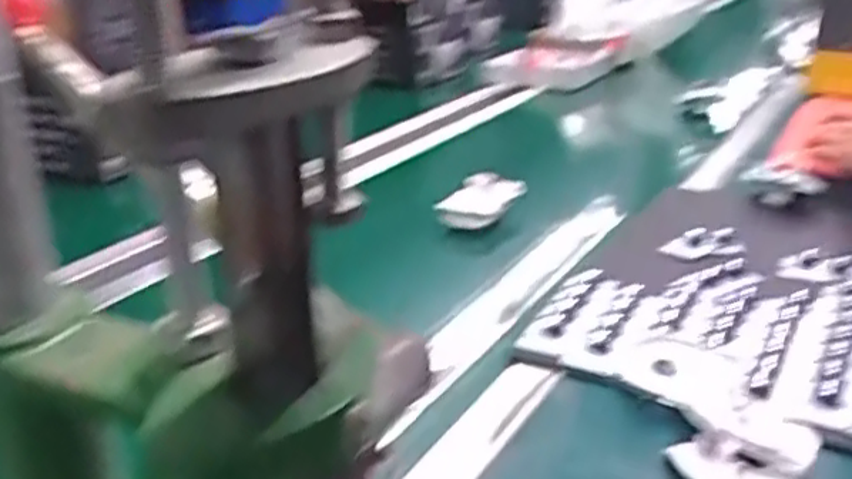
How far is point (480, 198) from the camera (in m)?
0.974
